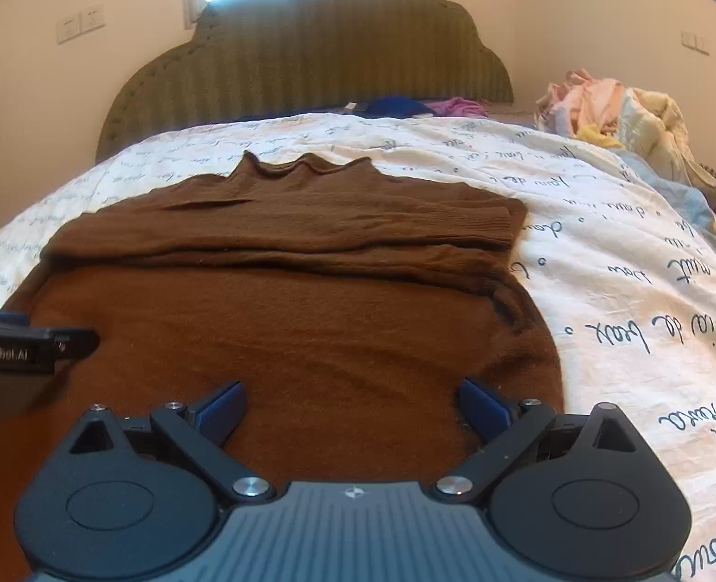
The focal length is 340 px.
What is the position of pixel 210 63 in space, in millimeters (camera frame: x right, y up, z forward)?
(-484, 757, 889)

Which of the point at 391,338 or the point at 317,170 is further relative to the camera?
the point at 317,170

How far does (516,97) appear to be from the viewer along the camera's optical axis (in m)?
1.802

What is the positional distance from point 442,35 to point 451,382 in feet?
5.878

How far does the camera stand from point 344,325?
0.559 feet

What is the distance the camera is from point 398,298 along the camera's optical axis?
18.7 centimetres

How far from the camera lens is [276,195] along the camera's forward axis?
0.297 metres

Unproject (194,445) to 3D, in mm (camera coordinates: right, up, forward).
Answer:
(-37, -35, 67)

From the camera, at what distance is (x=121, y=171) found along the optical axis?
0.453 m

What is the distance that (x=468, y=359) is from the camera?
0.490ft

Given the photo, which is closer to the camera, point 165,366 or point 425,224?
point 165,366

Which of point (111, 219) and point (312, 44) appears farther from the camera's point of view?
point (312, 44)

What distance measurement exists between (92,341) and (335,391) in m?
0.148

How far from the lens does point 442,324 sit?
16.9 cm

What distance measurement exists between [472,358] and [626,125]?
735mm

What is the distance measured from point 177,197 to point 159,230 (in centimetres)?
9.5

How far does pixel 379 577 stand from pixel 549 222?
291 millimetres

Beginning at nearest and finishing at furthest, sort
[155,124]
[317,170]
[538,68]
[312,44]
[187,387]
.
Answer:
1. [187,387]
2. [317,170]
3. [155,124]
4. [312,44]
5. [538,68]

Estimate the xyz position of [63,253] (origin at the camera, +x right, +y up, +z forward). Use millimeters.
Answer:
(-260, 36, 222)

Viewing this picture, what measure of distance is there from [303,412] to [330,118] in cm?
51.4

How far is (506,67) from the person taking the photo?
1677 mm

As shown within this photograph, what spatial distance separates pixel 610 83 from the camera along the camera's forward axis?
62.6cm

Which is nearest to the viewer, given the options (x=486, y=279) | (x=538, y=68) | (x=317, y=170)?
(x=486, y=279)
